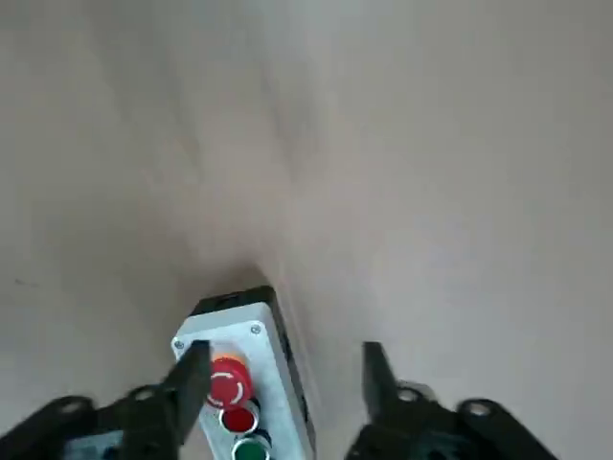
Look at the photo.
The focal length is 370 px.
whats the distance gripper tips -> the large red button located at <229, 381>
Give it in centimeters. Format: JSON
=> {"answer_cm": 12}
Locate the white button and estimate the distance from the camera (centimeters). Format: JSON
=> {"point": null, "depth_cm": null}
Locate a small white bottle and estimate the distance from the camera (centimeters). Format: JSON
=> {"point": null, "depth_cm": null}
